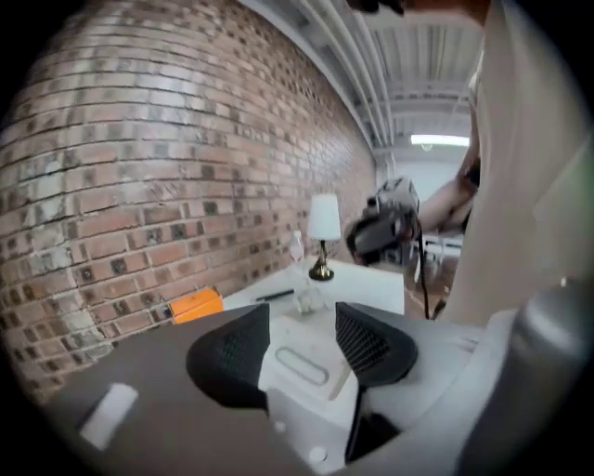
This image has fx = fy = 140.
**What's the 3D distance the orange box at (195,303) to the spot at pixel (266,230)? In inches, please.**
16

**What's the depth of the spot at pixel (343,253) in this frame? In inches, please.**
58

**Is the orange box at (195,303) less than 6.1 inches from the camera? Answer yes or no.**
no

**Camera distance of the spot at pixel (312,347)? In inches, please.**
12

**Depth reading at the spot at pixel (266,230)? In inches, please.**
25

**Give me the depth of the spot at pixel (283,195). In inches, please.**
27

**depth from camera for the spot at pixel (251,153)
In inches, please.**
20

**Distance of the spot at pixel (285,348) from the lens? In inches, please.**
12

